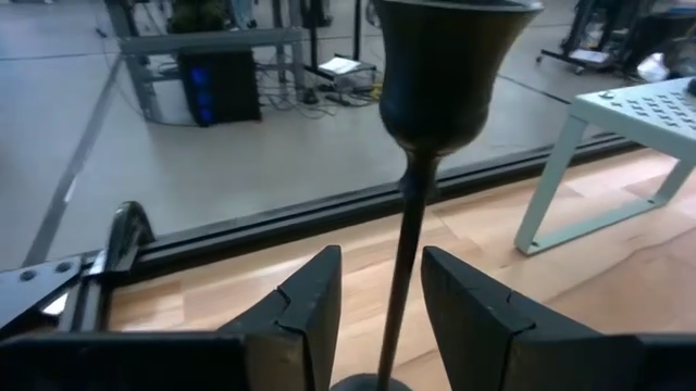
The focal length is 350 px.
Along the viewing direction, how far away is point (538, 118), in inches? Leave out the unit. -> 94.5
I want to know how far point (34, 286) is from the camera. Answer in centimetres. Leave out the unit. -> 22.1
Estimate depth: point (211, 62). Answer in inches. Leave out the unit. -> 88.8
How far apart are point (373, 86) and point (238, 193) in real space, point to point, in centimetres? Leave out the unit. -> 171.5
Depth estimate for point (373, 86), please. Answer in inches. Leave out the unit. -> 117.6
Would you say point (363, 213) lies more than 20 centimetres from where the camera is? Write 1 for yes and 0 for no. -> 1
